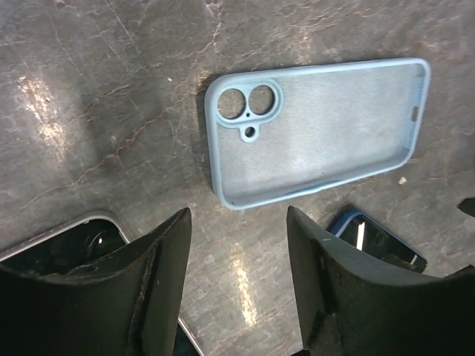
depth at the light blue phone case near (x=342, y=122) (centimeters): 19.1
the light blue phone case horizontal side vs hand: right
